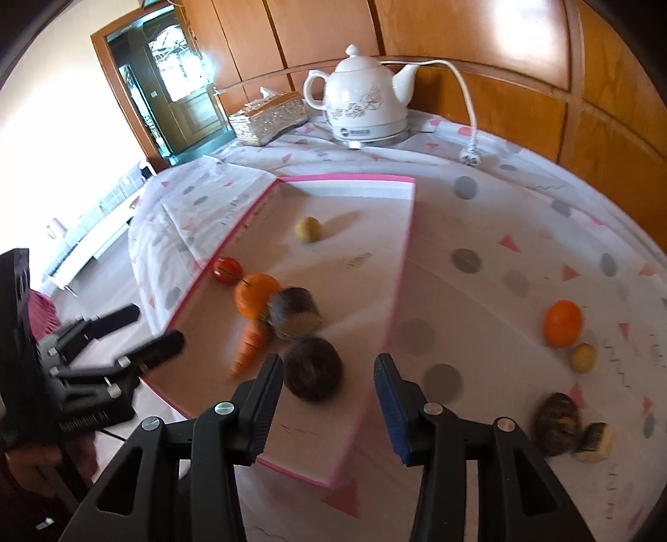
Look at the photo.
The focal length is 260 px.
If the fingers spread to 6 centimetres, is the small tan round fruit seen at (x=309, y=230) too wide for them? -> no
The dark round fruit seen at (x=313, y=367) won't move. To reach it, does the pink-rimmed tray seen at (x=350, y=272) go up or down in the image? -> down
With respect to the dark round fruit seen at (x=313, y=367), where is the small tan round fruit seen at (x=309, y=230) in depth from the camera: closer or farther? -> farther
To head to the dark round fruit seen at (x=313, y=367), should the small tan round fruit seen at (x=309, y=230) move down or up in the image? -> down
